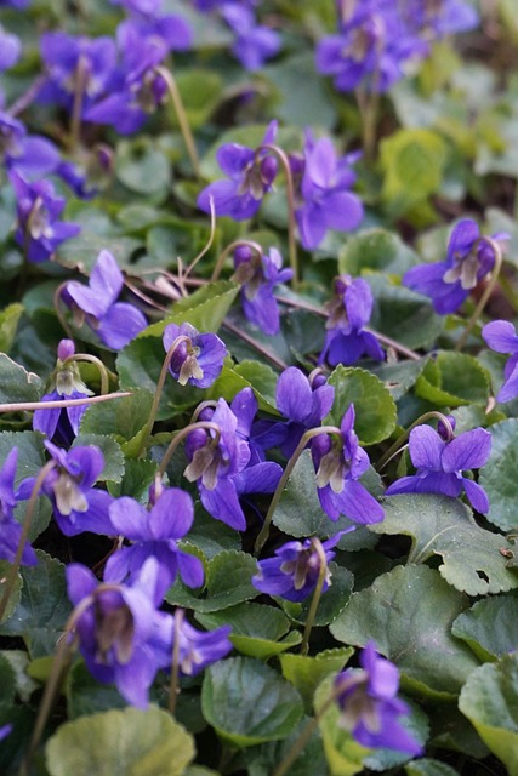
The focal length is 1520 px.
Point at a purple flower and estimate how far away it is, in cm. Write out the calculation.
Pixel: (123, 629)
Opposite edges: (80, 564), (146, 706)
Size in the image = sqrt((146 - 80)**2 + (706 - 564)**2) = 157 px
True size ~ 2.5 cm
Depth = focal length * true size / size in the image = 1520 * 2.5 / 157 = 24.2 cm
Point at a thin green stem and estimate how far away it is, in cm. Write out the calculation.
Pixel: (285, 479)
Opposite edges: (254, 553), (320, 426)
Size in the image = sqrt((320 - 254)**2 + (553 - 426)**2) = 143 px
True size ~ 2.8 cm
Depth = focal length * true size / size in the image = 1520 * 2.8 / 143 = 29.8 cm
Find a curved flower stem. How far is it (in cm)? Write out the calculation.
Pixel: (290, 209)
Opposite edges: (278, 146), (297, 287)
Size in the image = sqrt((297 - 278)**2 + (287 - 146)**2) = 142 px
True size ~ 3.1 cm
Depth = focal length * true size / size in the image = 1520 * 3.1 / 142 = 33.2 cm
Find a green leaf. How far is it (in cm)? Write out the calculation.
Pixel: (120, 745)
Opposite edges: (45, 749), (193, 741)
Size in the image = sqrt((193 - 45)**2 + (749 - 741)**2) = 148 px
True size ~ 2.4 cm
Depth = focal length * true size / size in the image = 1520 * 2.4 / 148 = 24.6 cm
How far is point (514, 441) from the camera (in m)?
0.313
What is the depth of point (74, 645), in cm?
24.7
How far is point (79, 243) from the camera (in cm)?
35.9
